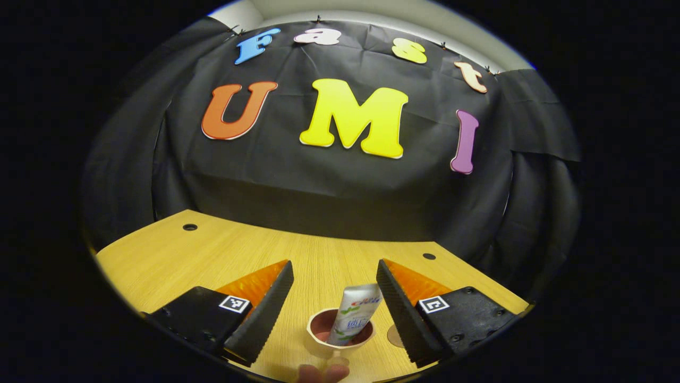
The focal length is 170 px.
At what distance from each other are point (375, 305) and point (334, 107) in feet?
2.04

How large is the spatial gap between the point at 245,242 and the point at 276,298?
44.6 cm

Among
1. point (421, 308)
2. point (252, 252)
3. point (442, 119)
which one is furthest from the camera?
point (442, 119)

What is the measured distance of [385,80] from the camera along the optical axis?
0.53 meters

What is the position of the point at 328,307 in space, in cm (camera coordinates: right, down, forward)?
(-2.1, 25.9, 27.0)

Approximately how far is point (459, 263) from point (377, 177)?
51.2 cm

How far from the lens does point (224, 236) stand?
447mm

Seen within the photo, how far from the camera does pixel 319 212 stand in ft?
1.97

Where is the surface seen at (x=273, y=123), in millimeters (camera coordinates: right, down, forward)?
(-233, -288, 528)

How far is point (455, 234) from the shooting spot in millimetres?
645

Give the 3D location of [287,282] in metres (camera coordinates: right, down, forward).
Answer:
(-0.043, 0.085, 0.120)

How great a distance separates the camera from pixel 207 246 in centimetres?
35.9

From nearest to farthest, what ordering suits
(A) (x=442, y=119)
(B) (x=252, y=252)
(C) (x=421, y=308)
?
(C) (x=421, y=308)
(B) (x=252, y=252)
(A) (x=442, y=119)

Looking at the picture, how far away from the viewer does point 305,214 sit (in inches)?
23.45

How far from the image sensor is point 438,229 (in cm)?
67.5

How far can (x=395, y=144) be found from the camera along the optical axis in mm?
576

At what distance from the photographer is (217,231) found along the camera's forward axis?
1.515ft

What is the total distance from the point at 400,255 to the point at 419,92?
751mm

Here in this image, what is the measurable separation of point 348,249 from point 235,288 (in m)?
0.51

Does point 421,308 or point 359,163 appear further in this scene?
point 359,163

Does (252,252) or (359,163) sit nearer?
(252,252)

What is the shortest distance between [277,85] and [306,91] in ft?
0.42

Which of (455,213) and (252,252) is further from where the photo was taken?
(455,213)
